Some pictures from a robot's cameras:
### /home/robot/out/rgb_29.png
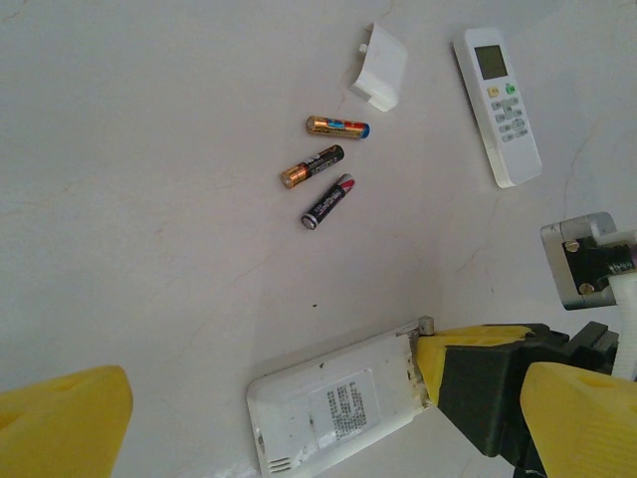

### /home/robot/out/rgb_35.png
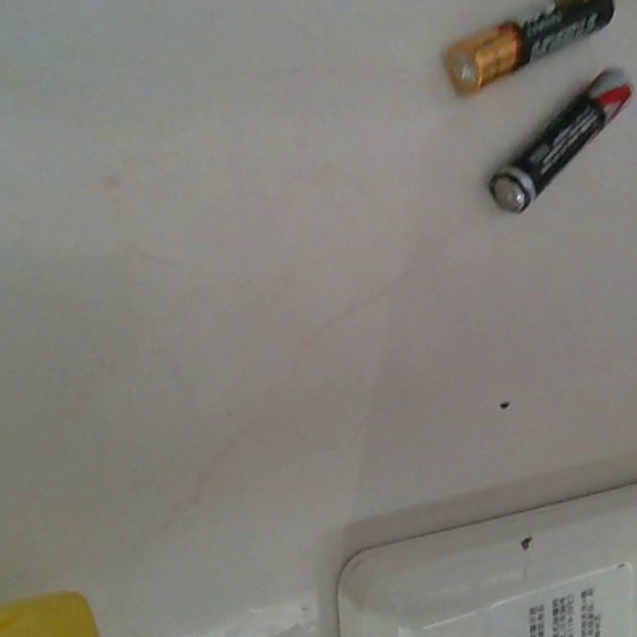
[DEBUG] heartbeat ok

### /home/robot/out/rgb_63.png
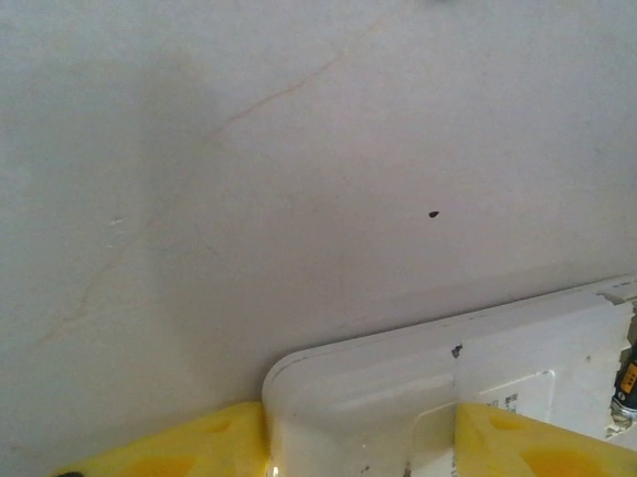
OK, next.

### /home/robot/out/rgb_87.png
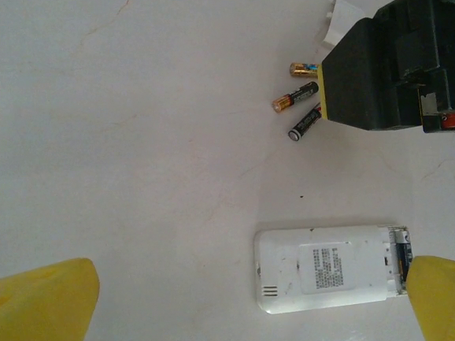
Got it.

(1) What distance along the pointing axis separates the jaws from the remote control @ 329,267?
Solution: 0.088m
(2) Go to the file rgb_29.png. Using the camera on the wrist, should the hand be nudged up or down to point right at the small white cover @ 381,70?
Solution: Up
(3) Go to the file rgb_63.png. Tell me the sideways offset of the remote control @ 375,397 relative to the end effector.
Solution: Right: 0.003m
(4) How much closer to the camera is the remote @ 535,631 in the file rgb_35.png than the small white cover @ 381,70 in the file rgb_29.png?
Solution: 0.121m
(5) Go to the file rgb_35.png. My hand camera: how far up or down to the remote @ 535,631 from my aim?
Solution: Down: 0.035m
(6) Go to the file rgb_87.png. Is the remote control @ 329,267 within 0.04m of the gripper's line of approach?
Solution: No
